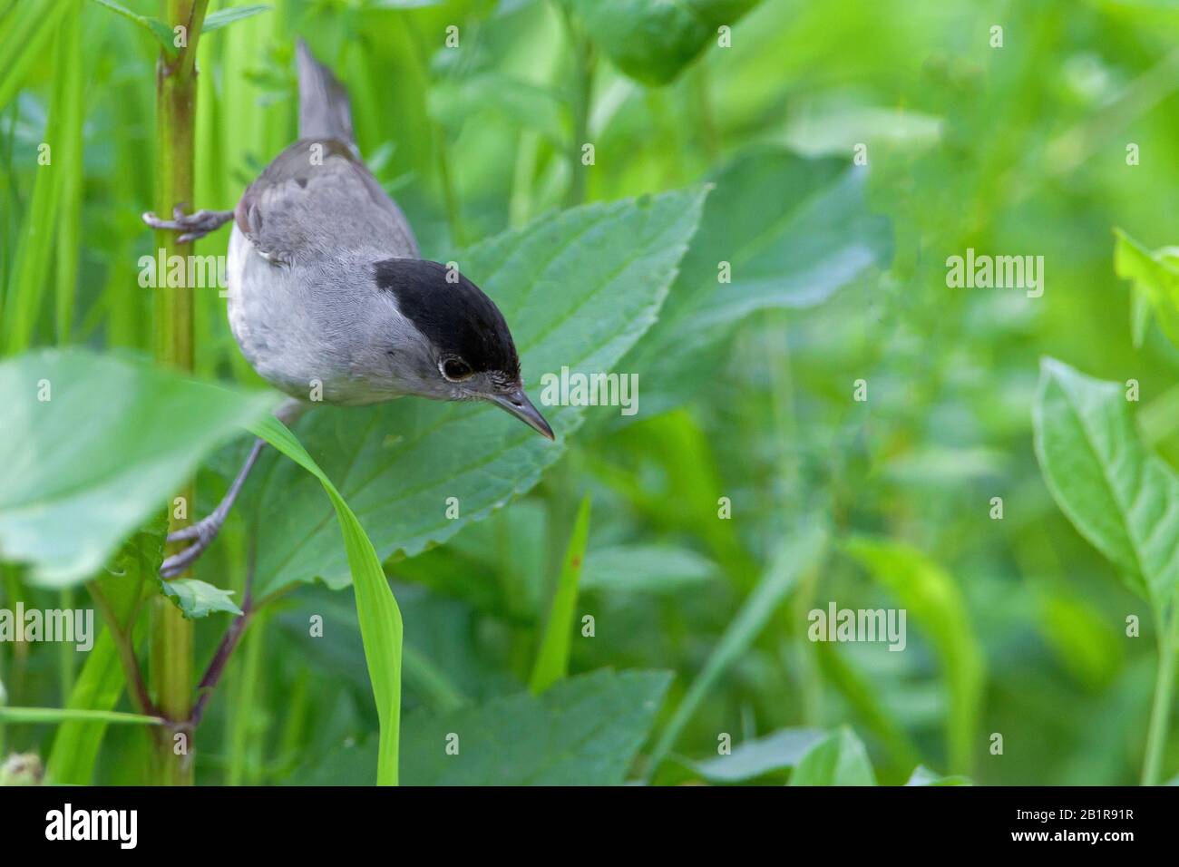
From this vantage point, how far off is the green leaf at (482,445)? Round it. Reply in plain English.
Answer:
Estimated at 25cm.
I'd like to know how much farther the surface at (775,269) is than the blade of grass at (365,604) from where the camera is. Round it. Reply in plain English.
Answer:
by 8cm
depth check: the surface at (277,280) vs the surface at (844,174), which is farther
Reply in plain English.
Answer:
I think the surface at (844,174).
